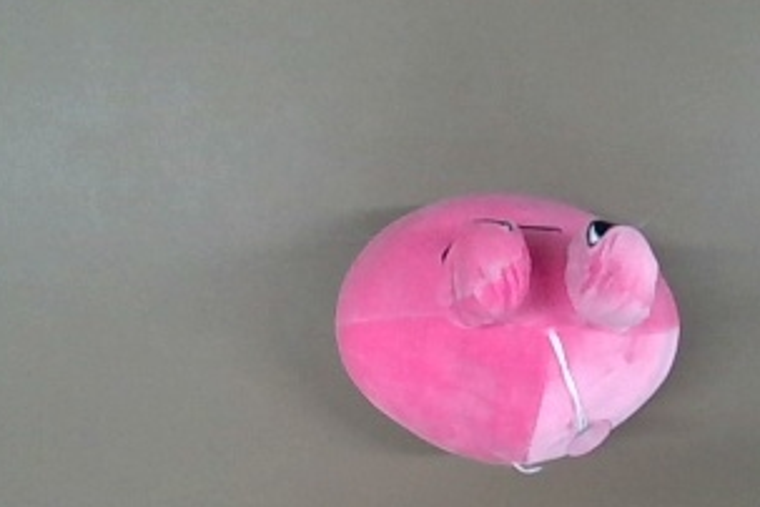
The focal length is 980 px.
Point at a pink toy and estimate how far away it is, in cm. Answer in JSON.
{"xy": [507, 335], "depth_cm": 47.5}
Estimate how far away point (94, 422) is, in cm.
61.9
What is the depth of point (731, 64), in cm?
61.1
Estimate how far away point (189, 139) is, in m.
0.601
